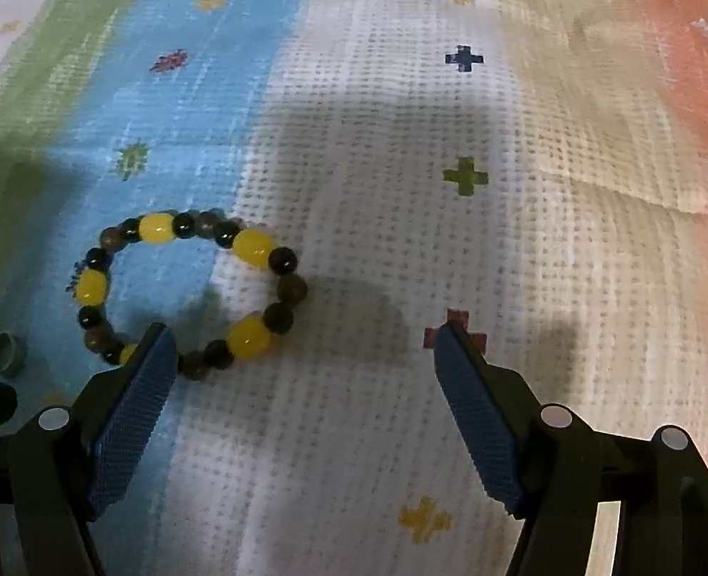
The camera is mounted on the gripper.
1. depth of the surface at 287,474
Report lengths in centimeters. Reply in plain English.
Approximately 12.9 cm.
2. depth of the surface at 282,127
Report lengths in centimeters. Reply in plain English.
Approximately 16.6 cm.
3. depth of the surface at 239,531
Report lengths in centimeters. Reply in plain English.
Approximately 12.4 cm.
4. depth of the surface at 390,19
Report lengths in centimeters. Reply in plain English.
Approximately 18.1 cm.
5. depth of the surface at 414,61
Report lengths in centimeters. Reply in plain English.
Approximately 17.1 cm.
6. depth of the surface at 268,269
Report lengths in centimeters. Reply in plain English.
Approximately 14.8 cm.
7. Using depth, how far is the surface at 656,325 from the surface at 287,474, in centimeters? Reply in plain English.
Roughly 13.6 cm.
